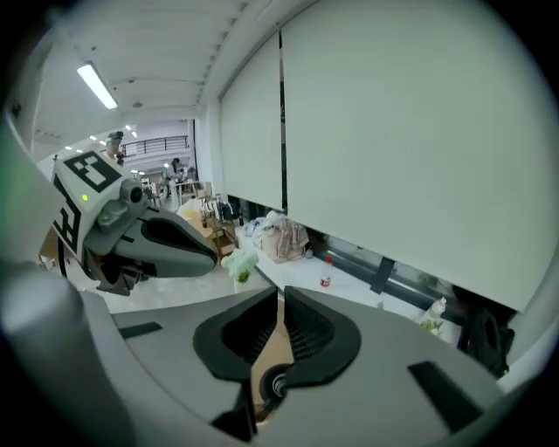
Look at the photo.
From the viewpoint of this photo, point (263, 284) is 52.6in away.
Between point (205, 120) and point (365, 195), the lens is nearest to point (365, 195).
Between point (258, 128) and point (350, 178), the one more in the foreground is point (350, 178).
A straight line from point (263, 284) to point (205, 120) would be 124.6in long.
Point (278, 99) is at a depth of 34.3in.
